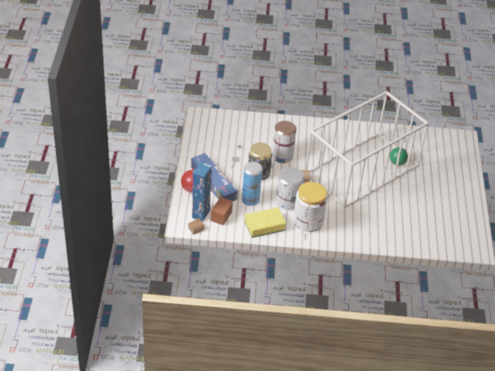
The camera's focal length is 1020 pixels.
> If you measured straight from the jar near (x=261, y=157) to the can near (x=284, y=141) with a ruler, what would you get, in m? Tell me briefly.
Close to 0.10 meters.
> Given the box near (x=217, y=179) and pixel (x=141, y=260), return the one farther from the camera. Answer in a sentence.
Pixel (x=141, y=260) sits farther back.
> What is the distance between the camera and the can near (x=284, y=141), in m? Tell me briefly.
Somewhere near 3.01 meters.
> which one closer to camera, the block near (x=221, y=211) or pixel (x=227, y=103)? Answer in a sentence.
That would be the block near (x=221, y=211).
